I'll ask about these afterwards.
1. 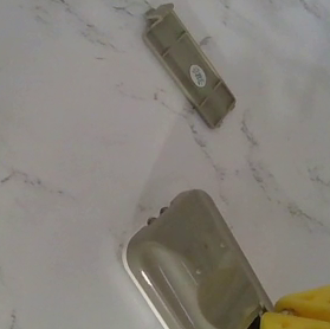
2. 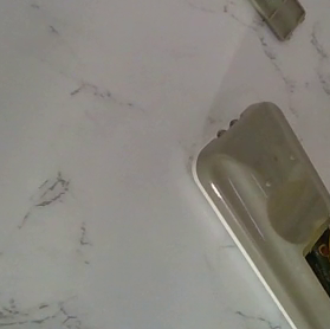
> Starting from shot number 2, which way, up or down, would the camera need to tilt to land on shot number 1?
up
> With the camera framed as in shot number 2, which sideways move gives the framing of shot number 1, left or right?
right
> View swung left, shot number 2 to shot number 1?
no
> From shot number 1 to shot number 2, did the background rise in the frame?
yes
